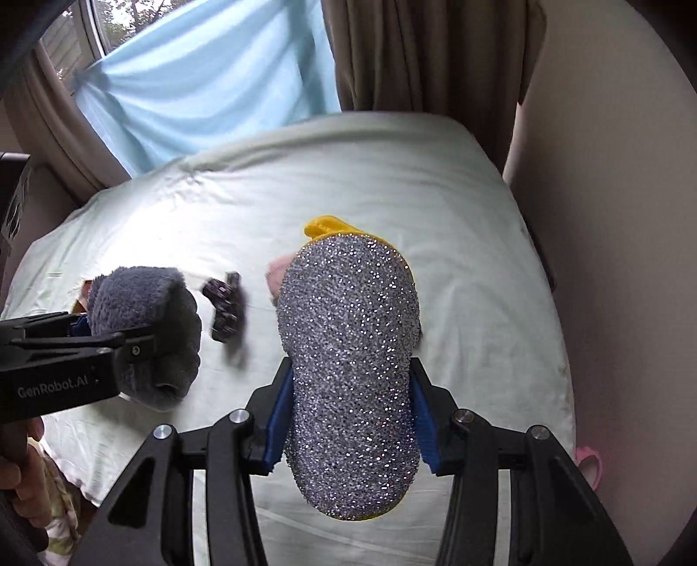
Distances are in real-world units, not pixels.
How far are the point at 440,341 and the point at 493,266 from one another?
0.473ft

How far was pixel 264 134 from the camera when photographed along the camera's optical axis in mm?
581

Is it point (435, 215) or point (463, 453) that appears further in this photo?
point (435, 215)

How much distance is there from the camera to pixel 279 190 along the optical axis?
0.498 m

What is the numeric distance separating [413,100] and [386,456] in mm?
791

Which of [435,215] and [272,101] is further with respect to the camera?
[272,101]

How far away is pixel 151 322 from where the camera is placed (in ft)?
0.350

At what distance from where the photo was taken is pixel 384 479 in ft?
0.259

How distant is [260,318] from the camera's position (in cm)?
36.2

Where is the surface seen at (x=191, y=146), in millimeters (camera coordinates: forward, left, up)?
(840, 641, 610)

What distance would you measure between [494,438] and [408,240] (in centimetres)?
35.4

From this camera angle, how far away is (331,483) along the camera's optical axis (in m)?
0.078

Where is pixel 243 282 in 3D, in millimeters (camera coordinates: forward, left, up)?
(398, 162, 19)

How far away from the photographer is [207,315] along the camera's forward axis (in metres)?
0.379

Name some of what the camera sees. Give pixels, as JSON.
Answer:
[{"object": "light blue cloth", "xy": [209, 78]}]

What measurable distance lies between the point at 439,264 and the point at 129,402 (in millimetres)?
551

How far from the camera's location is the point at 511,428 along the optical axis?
0.784ft

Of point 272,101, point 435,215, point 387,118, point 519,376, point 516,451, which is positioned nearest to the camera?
point 516,451
